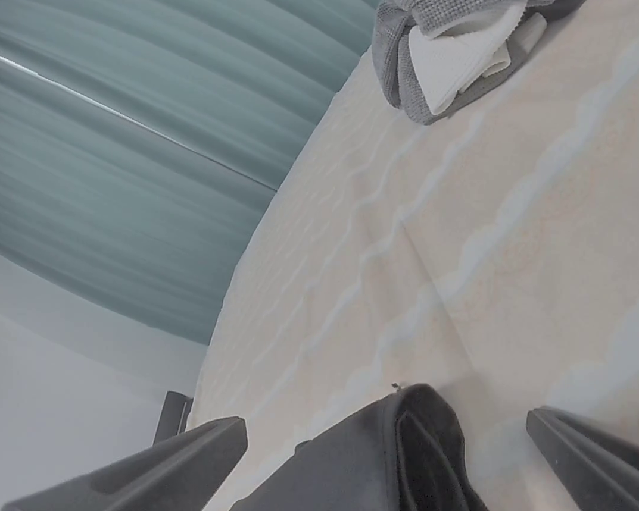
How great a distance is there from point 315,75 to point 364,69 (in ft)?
2.23

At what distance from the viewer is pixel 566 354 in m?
0.07

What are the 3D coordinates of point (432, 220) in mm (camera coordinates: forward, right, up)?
(171, 65, 21)

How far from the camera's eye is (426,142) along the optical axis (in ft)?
0.72

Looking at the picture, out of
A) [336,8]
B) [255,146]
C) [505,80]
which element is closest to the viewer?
[505,80]

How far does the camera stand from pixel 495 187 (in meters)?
0.13

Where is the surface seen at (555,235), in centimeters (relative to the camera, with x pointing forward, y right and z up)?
(9.3, 8.6, 0.8)

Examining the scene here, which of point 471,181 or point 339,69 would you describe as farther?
point 339,69

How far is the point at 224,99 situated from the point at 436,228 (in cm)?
149.7

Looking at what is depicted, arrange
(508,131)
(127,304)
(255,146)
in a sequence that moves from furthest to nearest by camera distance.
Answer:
1. (127,304)
2. (255,146)
3. (508,131)

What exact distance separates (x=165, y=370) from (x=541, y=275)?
8.840 feet

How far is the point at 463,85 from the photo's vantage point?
6.94 inches

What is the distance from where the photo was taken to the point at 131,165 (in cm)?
157.4

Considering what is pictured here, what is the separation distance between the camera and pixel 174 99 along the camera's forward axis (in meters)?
1.37

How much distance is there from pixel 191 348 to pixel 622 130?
9.310 ft

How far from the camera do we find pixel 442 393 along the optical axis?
4.39 inches

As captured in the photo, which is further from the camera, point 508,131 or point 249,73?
point 249,73

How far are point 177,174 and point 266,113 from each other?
595 millimetres

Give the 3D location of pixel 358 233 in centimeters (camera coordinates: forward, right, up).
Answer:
(26.5, 3.3, 1.9)

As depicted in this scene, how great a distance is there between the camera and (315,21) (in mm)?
1146

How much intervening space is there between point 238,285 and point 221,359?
0.35 meters

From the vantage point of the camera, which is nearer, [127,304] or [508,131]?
[508,131]

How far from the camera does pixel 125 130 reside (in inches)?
57.26
